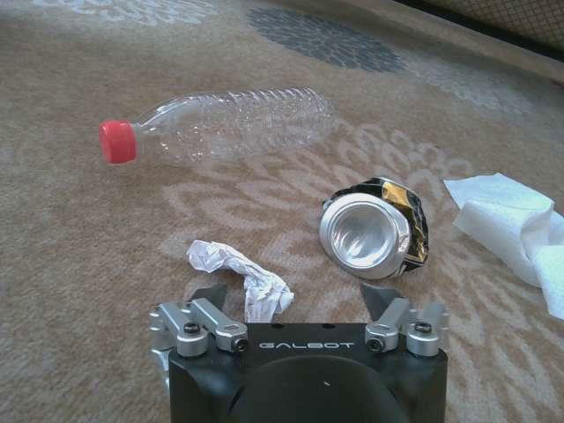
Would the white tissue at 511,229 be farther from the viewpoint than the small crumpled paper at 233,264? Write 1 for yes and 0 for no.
1

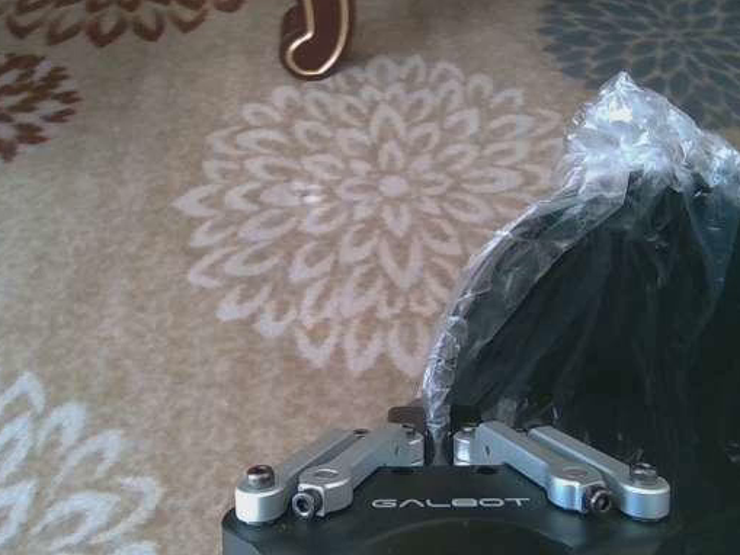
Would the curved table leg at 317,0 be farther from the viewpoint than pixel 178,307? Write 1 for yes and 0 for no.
1

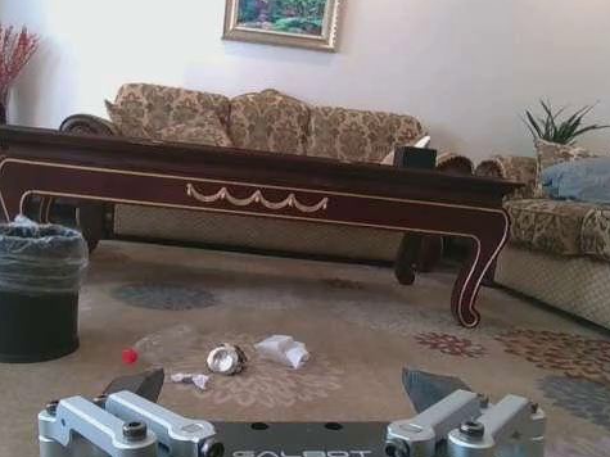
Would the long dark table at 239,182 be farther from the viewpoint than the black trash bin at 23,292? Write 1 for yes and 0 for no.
1

